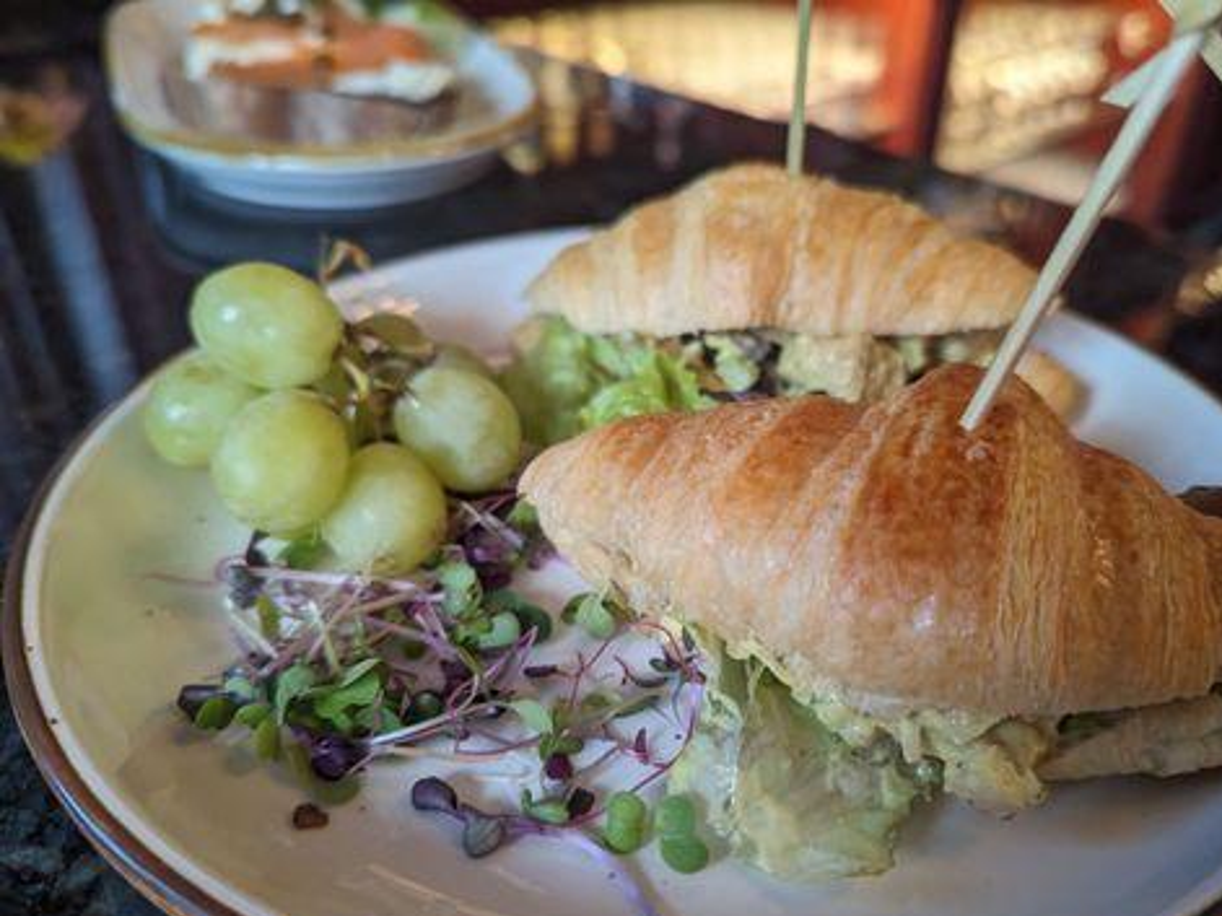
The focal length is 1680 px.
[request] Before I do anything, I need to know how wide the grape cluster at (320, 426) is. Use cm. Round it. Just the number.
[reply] 6
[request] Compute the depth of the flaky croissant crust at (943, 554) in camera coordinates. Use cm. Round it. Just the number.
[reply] 25
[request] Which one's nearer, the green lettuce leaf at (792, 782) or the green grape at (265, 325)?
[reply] green lettuce leaf
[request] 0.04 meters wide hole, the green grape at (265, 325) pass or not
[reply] yep
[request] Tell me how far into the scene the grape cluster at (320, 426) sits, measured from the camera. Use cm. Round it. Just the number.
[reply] 31
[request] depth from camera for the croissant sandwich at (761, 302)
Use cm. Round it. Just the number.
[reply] 35
